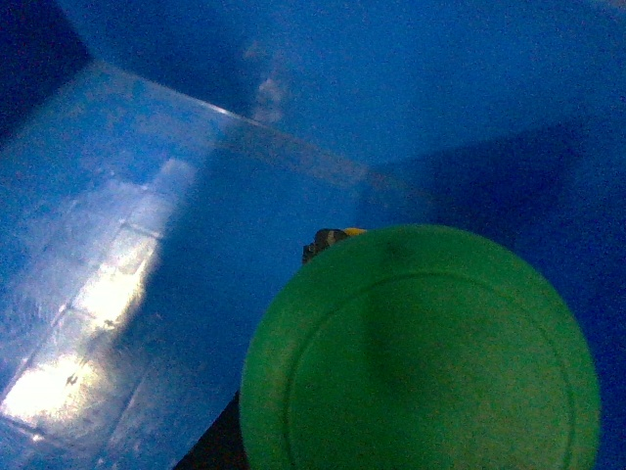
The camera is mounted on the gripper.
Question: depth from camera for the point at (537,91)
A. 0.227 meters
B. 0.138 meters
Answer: A

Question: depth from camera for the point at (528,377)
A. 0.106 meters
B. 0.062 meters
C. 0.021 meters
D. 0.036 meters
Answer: B

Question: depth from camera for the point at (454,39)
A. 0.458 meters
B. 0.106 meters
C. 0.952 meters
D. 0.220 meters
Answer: D

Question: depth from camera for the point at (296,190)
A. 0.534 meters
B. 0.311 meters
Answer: B

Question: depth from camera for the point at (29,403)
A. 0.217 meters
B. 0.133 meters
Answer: A

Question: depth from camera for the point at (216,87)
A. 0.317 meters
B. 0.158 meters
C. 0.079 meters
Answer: A

